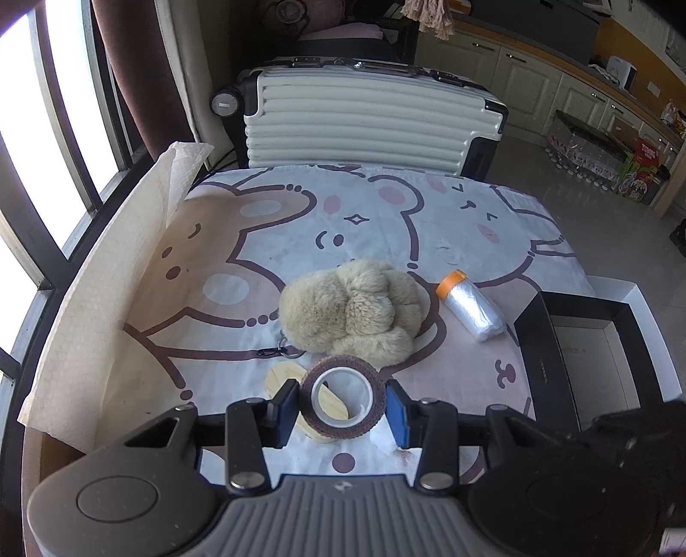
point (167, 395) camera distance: 30.6 centimeters
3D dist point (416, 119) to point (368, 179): 14.4 centimeters
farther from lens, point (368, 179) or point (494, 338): Point (368, 179)
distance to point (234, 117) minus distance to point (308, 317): 18.6 centimeters
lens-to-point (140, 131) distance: 40.4 centimeters
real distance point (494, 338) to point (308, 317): 23.5 centimeters
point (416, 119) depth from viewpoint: 48.0 centimeters
